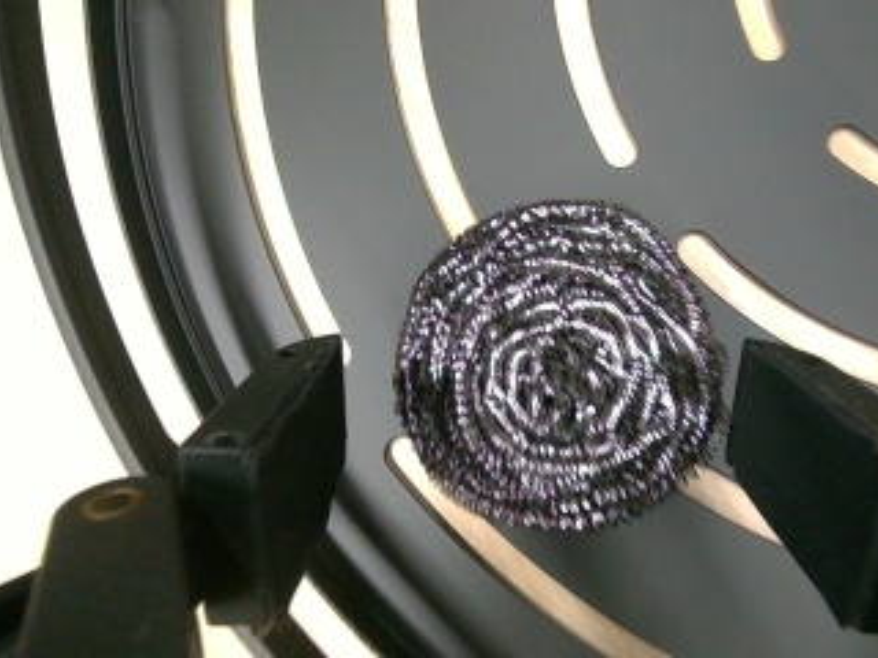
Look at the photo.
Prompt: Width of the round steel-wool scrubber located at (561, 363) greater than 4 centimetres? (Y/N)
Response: Y

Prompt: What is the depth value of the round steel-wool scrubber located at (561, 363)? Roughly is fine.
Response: 10 centimetres

